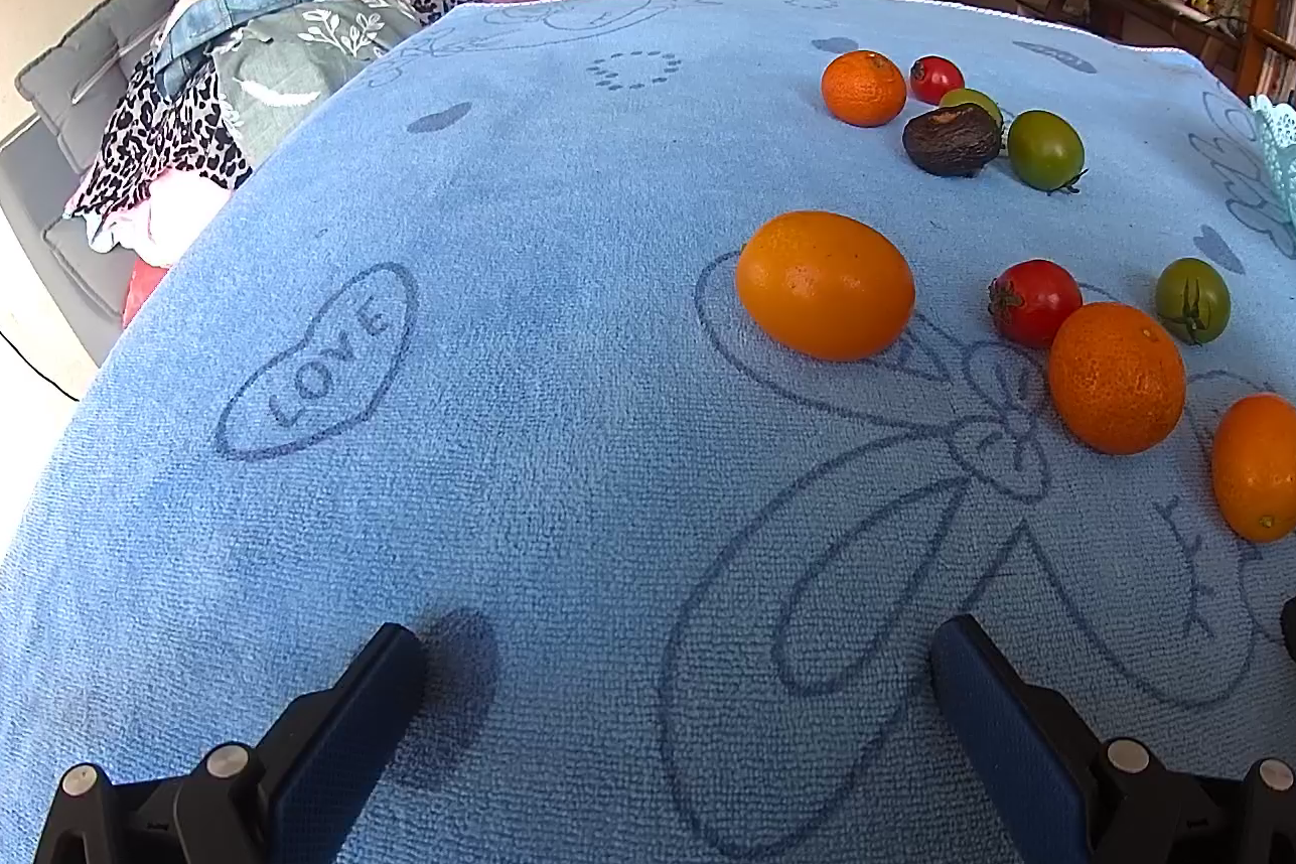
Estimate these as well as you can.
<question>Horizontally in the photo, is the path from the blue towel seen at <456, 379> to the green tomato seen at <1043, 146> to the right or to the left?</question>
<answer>right</answer>
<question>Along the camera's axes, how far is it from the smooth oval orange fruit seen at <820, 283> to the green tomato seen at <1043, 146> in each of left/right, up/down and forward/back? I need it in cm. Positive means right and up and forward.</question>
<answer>[+11.6, +8.5, +6.2]</answer>
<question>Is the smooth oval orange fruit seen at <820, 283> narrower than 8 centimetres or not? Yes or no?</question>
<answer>Yes</answer>
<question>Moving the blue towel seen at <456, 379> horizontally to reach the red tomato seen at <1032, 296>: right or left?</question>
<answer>right</answer>
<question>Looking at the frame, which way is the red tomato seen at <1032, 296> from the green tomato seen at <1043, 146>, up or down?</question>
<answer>down</answer>
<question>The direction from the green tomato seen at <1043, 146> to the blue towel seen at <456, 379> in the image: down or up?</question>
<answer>down</answer>
